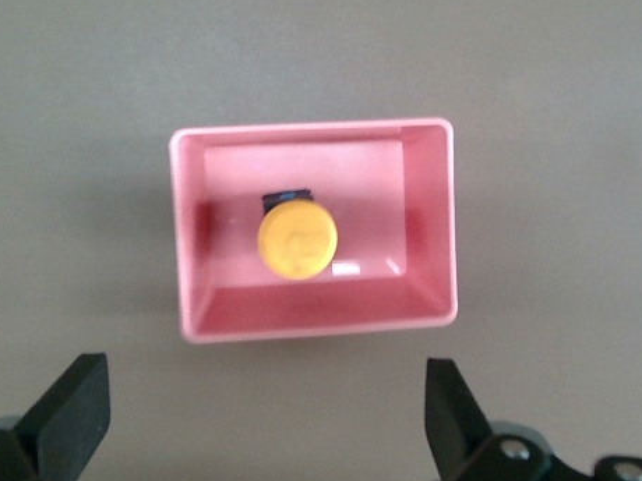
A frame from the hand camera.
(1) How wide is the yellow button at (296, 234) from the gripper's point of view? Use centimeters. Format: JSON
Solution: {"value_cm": 3.8}
